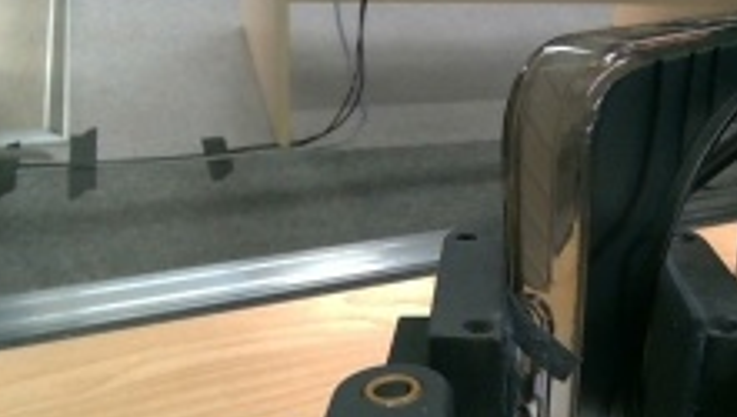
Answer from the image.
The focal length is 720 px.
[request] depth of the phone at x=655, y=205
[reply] I'd say 8.3 centimeters.
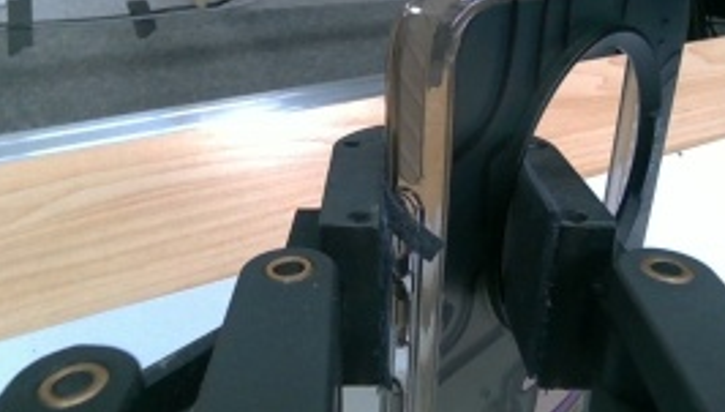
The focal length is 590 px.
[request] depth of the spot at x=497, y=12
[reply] I'd say 7.6 centimeters.
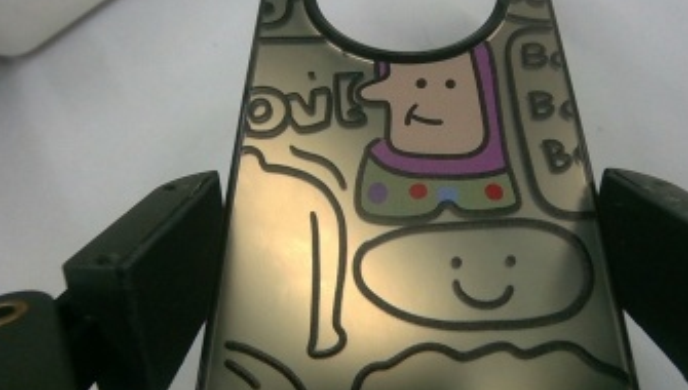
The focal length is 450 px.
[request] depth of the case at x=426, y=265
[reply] I'd say 7.6 centimeters.
